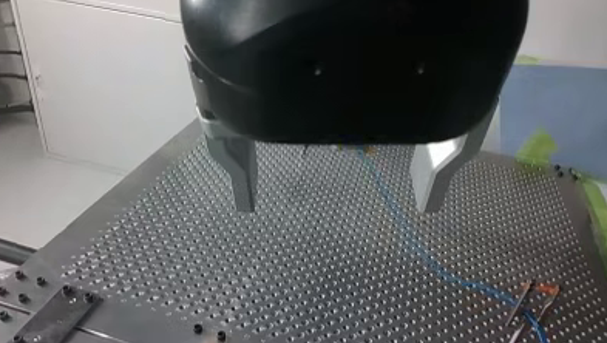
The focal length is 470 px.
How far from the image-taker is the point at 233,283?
2.030ft

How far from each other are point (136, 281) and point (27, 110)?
2049mm

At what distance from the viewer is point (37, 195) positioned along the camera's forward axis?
1.877 m

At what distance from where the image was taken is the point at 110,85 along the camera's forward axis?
1.825 m

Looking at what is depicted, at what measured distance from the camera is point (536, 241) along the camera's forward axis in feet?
2.561

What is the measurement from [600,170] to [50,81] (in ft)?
6.297

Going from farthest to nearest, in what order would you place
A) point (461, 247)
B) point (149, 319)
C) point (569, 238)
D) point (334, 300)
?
point (569, 238), point (461, 247), point (334, 300), point (149, 319)

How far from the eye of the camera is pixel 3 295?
55.7 centimetres

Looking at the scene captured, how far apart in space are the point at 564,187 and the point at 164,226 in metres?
0.775

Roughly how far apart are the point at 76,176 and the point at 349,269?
1.695m

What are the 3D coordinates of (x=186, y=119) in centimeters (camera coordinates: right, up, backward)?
(-45.0, 19.8, -180.6)

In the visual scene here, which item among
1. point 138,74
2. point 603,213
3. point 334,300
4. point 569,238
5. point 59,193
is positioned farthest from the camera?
point 59,193

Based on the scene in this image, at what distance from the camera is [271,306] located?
23.33 inches

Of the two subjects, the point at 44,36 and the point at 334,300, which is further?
the point at 44,36

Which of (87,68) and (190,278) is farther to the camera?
(87,68)

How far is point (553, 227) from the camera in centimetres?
82.0

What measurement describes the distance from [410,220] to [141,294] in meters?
0.442

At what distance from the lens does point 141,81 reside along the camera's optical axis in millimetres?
1774

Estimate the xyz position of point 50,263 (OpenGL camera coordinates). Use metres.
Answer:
(-0.332, -0.121, -0.612)

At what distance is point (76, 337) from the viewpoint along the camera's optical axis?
520 millimetres

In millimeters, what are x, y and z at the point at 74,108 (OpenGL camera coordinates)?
(-937, 256, -1934)

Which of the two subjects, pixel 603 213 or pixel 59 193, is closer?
pixel 603 213

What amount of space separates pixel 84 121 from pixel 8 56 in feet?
1.778
